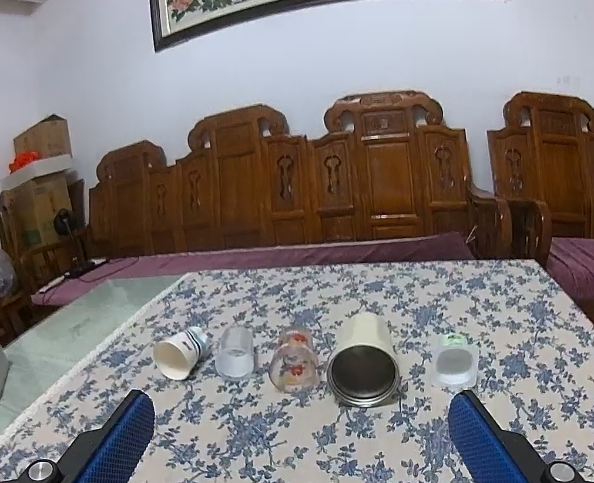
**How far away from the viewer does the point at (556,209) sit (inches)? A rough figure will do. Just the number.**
51

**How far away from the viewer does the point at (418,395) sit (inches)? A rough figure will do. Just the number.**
17

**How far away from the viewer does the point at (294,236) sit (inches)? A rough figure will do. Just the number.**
65

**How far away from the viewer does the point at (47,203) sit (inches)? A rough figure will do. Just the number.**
71

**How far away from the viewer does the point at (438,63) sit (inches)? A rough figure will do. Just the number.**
55

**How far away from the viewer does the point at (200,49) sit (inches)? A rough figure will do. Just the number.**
66

